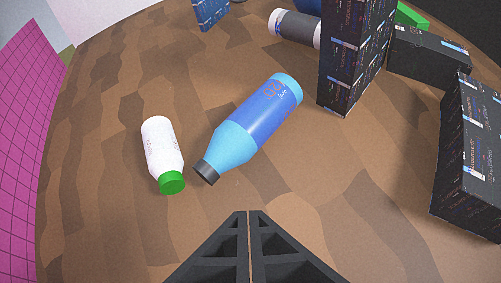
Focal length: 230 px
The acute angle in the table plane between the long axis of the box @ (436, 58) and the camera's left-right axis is 27°.
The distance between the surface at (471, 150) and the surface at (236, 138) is 25 cm.
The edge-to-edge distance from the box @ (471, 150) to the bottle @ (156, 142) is 28 cm.
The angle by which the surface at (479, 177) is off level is 0°.
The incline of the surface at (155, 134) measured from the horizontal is 10°.
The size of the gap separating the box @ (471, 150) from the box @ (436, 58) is 3 cm.
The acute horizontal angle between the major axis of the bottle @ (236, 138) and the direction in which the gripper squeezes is 47°.
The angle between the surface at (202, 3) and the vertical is 0°.
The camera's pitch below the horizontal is 55°.
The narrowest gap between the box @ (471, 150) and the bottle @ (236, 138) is 20 cm.
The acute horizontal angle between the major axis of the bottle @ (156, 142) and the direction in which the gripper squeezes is 67°.
